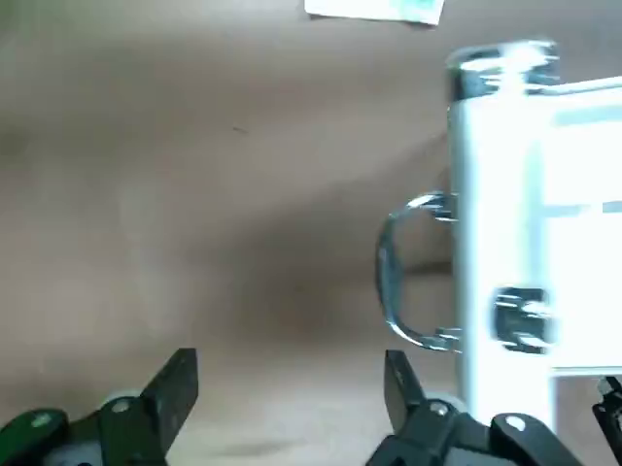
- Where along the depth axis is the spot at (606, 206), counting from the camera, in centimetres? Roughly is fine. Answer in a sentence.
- Along the camera's viewing axis, the spot at (606, 206) is 33 cm out.
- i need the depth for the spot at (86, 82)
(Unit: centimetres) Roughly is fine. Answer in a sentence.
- The range from the camera to the spot at (86, 82) is 45 cm.
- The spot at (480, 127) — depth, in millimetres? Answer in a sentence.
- The distance from the camera to the spot at (480, 127) is 177 mm.
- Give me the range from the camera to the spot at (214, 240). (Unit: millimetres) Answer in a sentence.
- The spot at (214, 240) appears at a camera distance of 472 mm.
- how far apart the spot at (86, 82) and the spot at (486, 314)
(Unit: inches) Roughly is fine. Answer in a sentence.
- The spot at (86, 82) and the spot at (486, 314) are 20 in apart.
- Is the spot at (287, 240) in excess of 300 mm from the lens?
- yep
